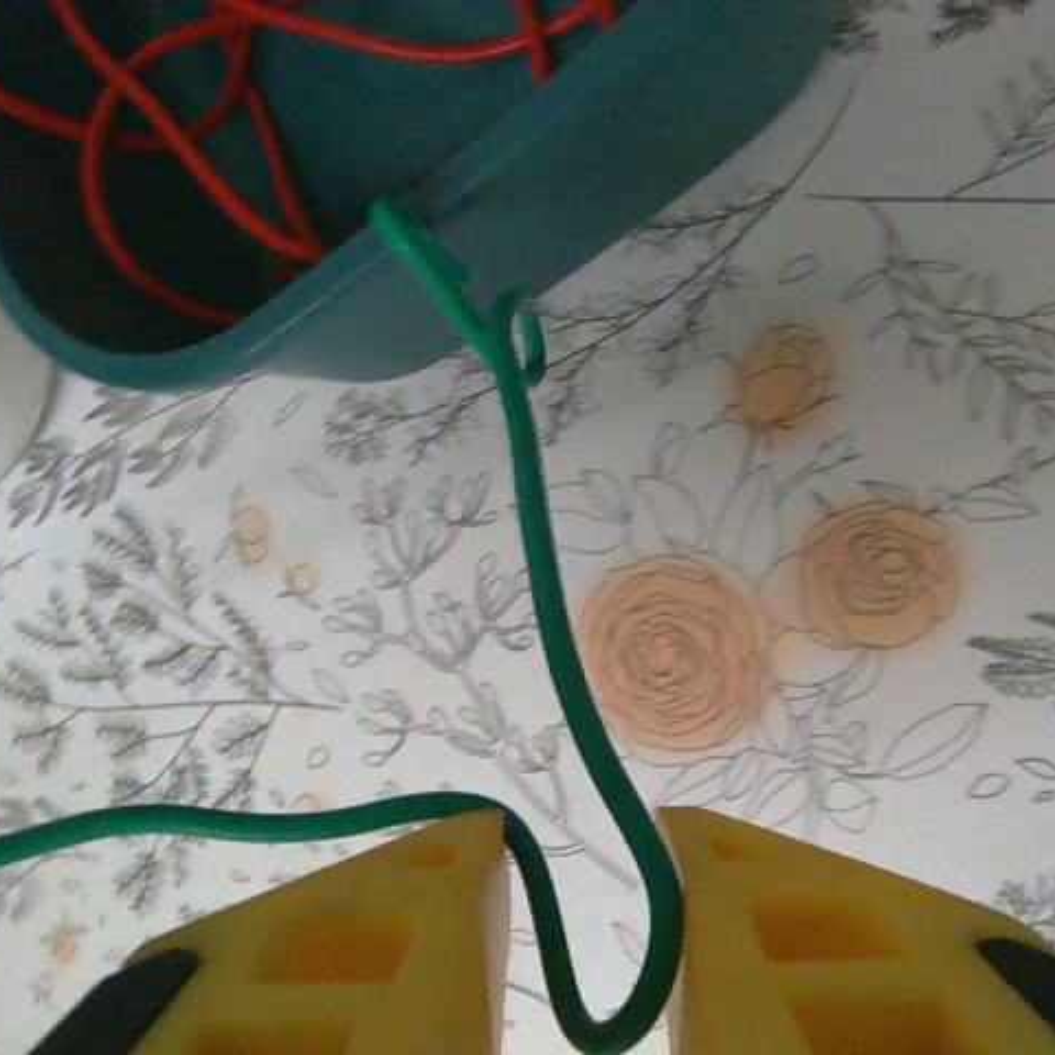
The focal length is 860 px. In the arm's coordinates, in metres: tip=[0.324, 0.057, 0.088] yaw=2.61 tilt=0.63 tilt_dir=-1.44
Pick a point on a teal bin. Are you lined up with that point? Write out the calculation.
Teal bin: pixel (590, 121)
Where the gripper would land if it went straight down: (742, 732)
Offset right in the picture ≈ -0.002 m
Offset up in the picture ≈ 0.088 m
Picture right, in the arm's axes = (cos(yaw), sin(yaw)) = (cos(2.61), sin(2.61)) = (-0.862, 0.507)
Picture up, in the arm's axes = (-sin(yaw), cos(yaw)) = (-0.507, -0.862)
Move = offset right · picture right + offset up · picture up = -0.002 · (-0.862, 0.507) + 0.088 · (-0.507, -0.862) = (-0.043, -0.077) m
Target = tip + move = (0.324, 0.057) + (-0.043, -0.077) = (0.281, -0.020) m
Distance to move = √((-0.043)² + (-0.077)²) = 0.088 m
Lined up (within 0.02 m)? 0.088 ≥ 0.02, so no
